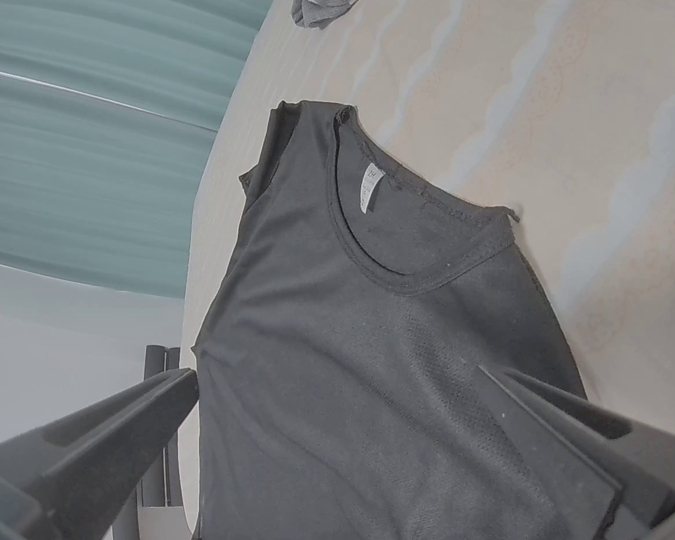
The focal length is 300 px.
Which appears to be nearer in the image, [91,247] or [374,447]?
[374,447]

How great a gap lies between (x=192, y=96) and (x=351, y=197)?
1598 mm

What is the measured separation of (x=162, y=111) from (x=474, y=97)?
1738mm

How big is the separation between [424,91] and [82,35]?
1.741 m

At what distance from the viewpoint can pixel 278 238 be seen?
1.071ft

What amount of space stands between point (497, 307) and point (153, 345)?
2642 mm

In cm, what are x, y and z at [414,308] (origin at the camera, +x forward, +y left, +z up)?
(15.6, -4.0, -2.1)

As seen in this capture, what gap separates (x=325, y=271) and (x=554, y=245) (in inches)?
6.41

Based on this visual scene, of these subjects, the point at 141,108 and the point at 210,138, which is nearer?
the point at 141,108

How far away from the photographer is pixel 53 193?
55.88 inches

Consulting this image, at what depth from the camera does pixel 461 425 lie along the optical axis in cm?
12.0

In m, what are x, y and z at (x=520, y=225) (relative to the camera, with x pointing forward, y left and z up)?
(0.117, -0.079, 0.017)

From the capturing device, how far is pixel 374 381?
0.567 ft

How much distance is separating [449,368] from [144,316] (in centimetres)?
272.2

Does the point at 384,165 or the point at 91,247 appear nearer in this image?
the point at 384,165

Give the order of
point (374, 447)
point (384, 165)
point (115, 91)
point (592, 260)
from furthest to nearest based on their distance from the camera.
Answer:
point (115, 91)
point (384, 165)
point (374, 447)
point (592, 260)

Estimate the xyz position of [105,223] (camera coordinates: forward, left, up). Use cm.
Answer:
(175.0, 162.7, 27.5)

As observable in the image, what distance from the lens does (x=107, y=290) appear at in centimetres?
215.8

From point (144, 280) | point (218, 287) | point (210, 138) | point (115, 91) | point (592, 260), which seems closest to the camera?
point (592, 260)

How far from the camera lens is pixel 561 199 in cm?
10.2

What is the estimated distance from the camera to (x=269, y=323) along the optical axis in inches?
12.45

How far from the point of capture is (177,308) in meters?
2.476

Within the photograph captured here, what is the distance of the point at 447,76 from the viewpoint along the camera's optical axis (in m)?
0.155
